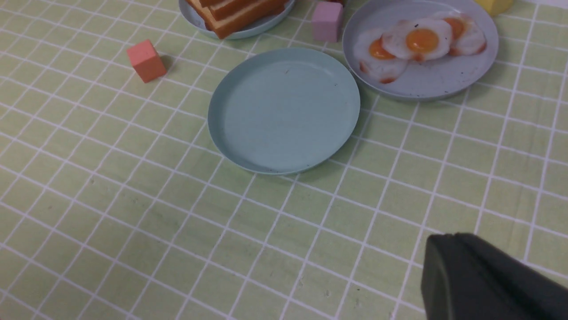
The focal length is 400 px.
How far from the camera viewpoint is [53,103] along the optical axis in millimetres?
598

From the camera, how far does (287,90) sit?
0.55 metres

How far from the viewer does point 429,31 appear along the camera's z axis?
0.55 meters

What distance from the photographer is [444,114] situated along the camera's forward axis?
0.50 meters

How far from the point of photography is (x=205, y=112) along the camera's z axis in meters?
0.55

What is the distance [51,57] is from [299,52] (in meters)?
0.41

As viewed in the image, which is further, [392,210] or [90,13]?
[90,13]

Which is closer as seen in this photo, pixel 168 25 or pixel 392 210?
pixel 392 210

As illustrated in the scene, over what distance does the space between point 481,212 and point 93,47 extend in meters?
0.61

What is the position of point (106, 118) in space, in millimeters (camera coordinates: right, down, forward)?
(-255, -65, 571)

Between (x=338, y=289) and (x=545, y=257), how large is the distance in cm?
21.0

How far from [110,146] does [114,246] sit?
146mm

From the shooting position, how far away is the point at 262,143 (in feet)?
1.69

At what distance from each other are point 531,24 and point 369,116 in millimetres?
266

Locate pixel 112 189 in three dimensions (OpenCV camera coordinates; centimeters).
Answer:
(-22.1, 3.2, 51.1)

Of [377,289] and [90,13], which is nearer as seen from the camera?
[377,289]

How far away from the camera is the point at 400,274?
414mm

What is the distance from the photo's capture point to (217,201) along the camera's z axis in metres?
0.48

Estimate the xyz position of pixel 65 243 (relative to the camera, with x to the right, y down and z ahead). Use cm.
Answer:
(-26.4, 9.5, 48.2)

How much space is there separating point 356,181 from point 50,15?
0.61 m

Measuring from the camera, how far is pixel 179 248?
0.46m
